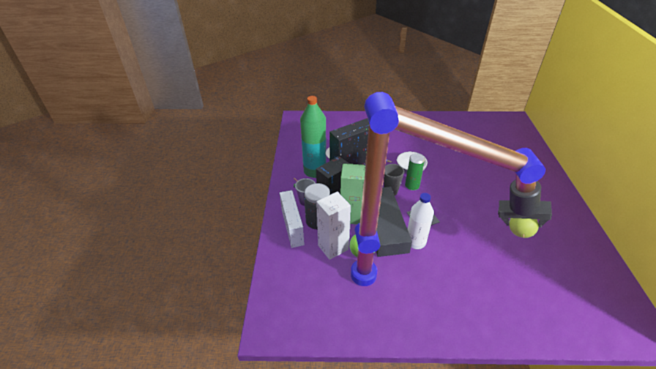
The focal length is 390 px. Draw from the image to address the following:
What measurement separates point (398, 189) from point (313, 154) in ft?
1.076

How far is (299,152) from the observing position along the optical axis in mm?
1593

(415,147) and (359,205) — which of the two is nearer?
(359,205)

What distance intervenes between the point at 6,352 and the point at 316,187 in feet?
5.729

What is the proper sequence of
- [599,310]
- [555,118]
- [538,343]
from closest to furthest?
[538,343], [599,310], [555,118]

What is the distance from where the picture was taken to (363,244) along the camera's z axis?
100.3 cm

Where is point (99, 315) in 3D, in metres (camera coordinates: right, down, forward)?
(-1.136, 0.651, 1.961)

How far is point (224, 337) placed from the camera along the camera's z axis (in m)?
1.871

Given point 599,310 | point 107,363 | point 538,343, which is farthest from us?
point 107,363

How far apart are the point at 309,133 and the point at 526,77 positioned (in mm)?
1893

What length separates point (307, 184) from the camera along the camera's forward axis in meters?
1.370

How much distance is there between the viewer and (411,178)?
1.383m

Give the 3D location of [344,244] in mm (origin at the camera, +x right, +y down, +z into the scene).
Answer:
(50, 181, 1192)

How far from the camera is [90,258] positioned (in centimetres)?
222.3

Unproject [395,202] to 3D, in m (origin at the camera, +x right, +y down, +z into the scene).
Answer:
(0.223, 0.059, 1.296)

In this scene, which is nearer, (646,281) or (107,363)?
(646,281)

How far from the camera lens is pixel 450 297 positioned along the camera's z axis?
3.601 feet

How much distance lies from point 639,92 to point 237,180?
2.197m

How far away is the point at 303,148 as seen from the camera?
140.9cm

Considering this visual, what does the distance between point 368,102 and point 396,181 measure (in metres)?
0.604

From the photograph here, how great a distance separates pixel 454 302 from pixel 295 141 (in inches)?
35.38

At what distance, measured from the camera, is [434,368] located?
1.754 metres

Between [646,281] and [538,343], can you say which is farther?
[646,281]
